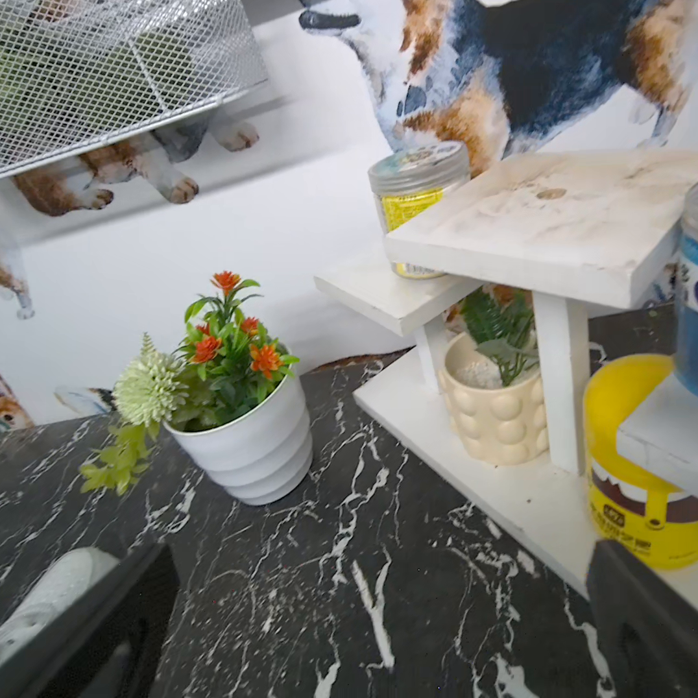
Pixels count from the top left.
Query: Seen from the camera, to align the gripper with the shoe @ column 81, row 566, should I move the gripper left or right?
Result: left
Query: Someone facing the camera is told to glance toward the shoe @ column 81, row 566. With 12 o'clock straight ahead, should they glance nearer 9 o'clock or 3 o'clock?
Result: 3 o'clock
